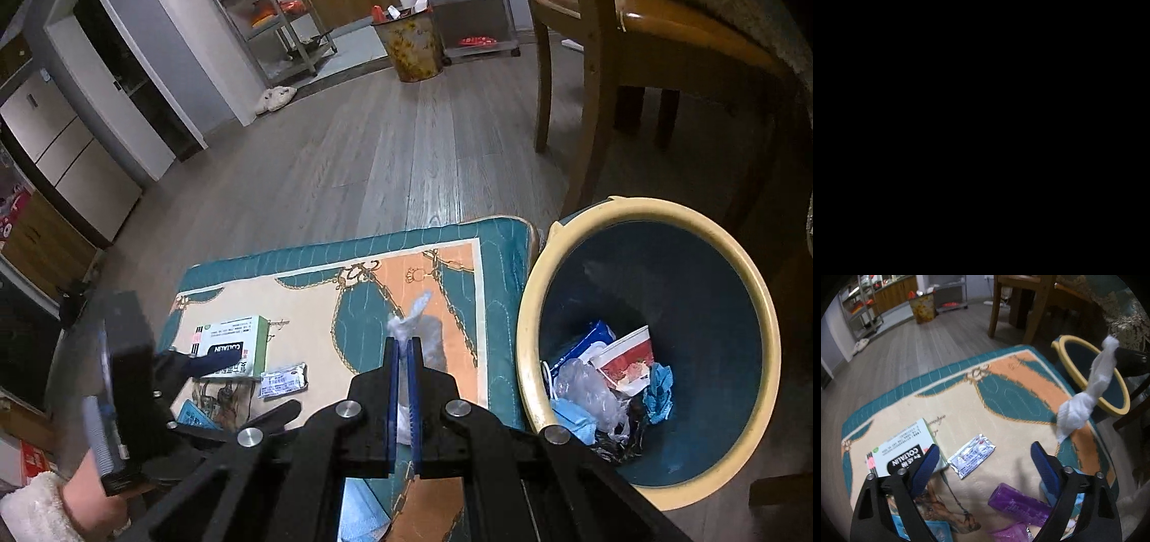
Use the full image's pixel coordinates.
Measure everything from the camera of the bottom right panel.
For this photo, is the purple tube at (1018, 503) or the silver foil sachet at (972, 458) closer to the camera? purple tube
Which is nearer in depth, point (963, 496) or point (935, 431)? point (963, 496)
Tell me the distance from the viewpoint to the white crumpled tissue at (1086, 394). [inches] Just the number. 4.9
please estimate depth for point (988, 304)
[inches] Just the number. 41.5
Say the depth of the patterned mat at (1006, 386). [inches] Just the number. 7.9
